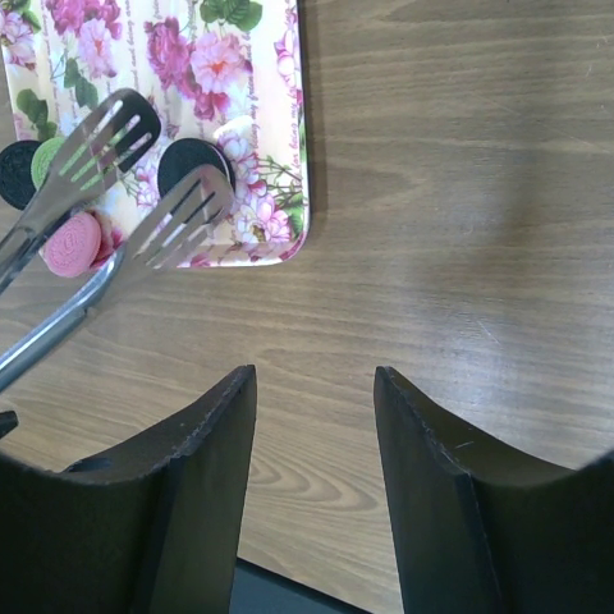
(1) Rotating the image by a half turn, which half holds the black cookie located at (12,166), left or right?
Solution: right
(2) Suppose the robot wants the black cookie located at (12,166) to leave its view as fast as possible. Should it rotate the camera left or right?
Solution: right
